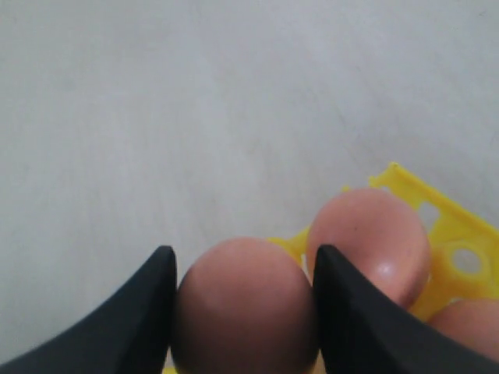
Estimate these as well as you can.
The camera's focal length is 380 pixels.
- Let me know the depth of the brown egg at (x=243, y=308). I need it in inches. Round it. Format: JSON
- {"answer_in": 4}
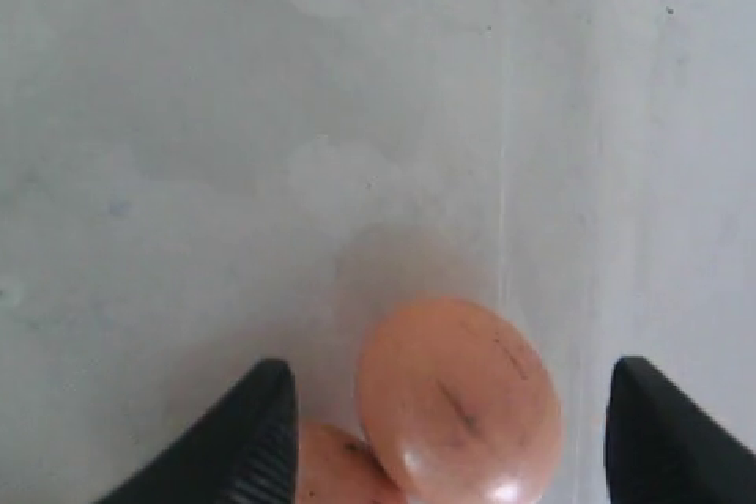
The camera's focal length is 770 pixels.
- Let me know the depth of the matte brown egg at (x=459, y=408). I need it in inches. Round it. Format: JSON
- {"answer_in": 6}
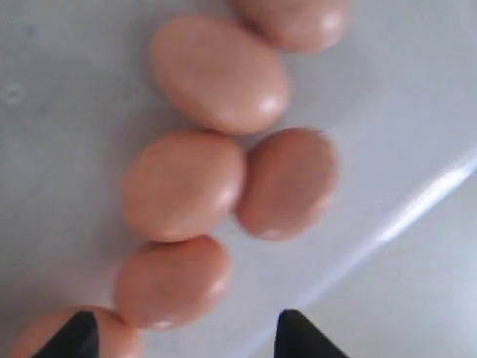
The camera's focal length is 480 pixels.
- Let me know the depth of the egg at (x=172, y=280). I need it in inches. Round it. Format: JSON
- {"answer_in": 8}
